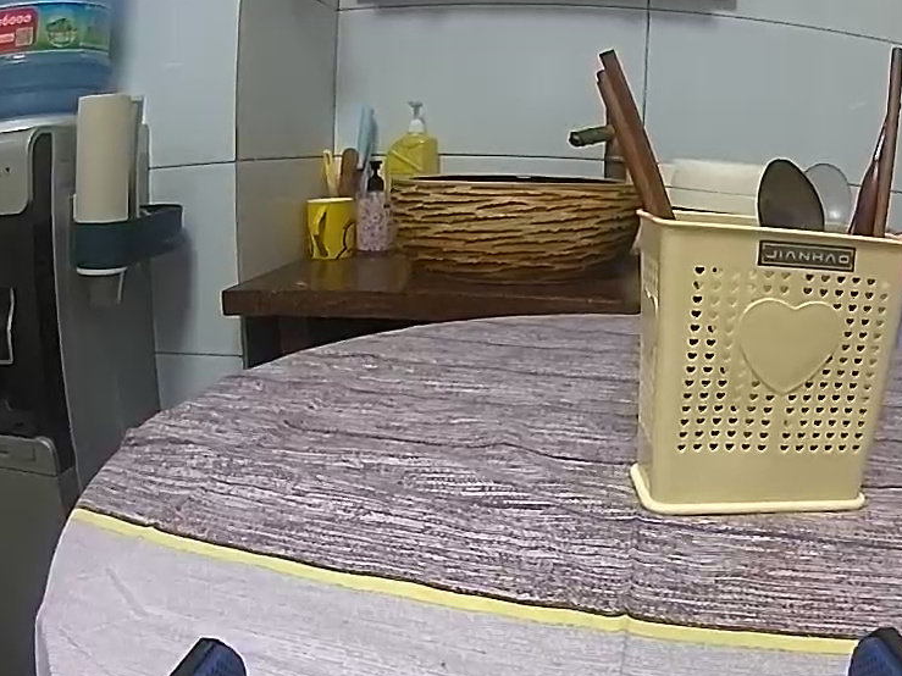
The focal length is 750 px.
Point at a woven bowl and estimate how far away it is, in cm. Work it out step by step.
Position in the image: (481, 226)
Endpoints: (513, 277), (515, 178)
Size in pixels = √((515 - 513)² + (277 - 178)²) = 99 px
True size ≈ 13.3 cm
Depth = focal length · true size / size in pixels = 750 · 13.3 / 99 = 100.8 cm
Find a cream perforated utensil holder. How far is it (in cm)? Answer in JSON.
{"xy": [765, 331], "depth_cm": 35.9}
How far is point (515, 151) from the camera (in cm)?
132.6
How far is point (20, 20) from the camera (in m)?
0.695
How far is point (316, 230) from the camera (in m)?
1.203
